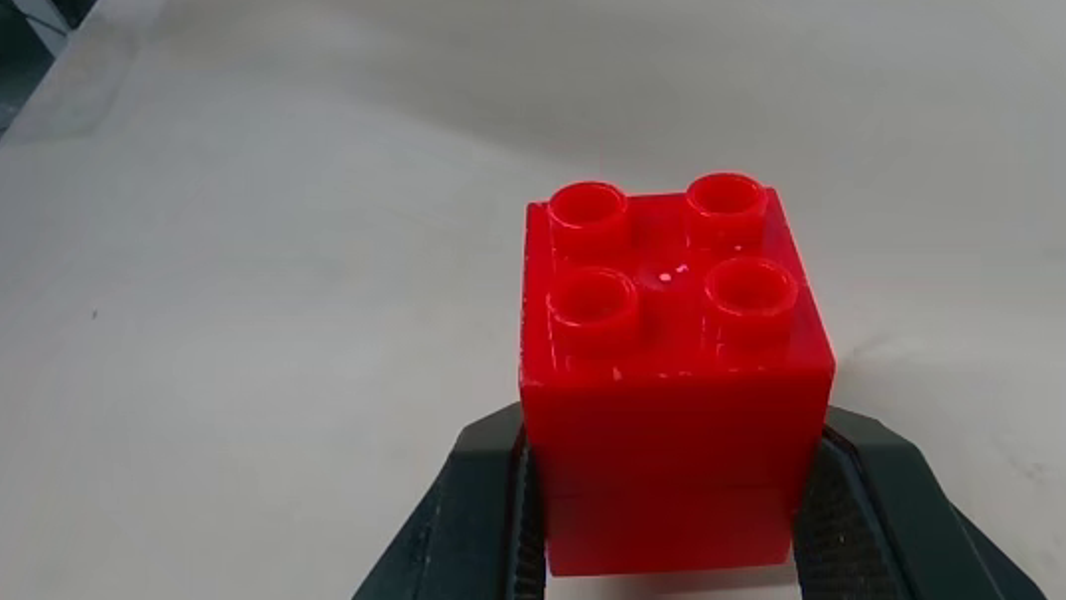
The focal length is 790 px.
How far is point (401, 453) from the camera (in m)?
0.125
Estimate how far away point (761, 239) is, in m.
0.089
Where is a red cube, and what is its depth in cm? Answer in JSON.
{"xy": [675, 358], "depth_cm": 7.7}
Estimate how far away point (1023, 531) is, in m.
0.109
